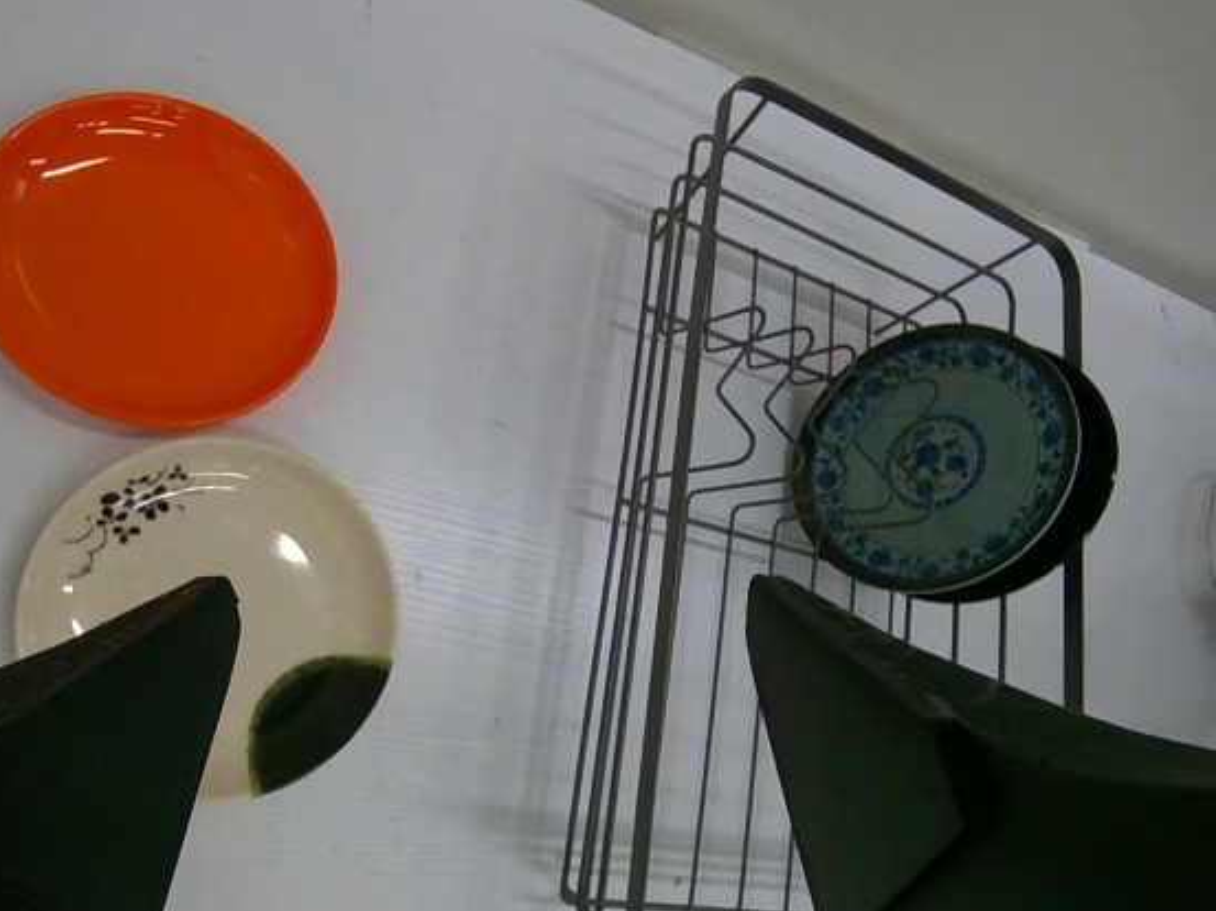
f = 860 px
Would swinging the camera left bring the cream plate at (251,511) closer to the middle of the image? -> yes
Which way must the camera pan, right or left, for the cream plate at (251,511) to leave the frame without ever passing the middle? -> right
